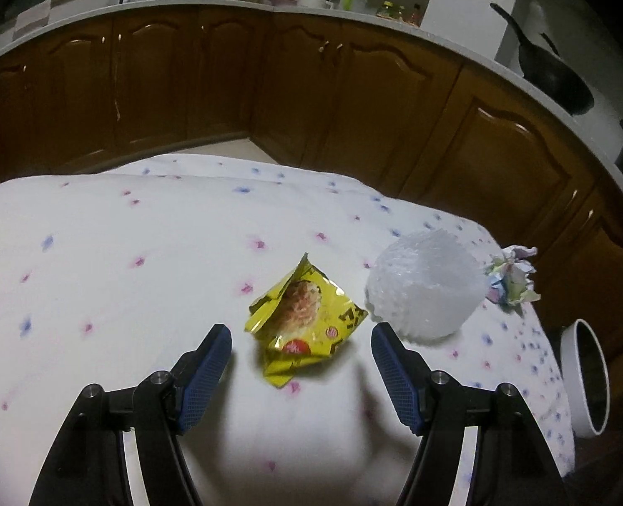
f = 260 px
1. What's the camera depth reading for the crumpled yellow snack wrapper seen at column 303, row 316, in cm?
Approx. 11.6 centimetres
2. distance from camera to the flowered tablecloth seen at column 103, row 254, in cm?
Approx. 13.7 centimetres
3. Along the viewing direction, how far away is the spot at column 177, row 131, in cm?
Approx. 100.3 centimetres
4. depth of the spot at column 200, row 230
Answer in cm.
Approx. 17.6 centimetres
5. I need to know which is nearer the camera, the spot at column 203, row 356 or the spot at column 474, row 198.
The spot at column 203, row 356
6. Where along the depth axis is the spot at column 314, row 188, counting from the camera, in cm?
Approx. 25.7 centimetres
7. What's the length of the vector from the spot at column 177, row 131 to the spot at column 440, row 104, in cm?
Approx. 109.4 centimetres
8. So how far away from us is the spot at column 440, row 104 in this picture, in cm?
Approx. 56.0 centimetres
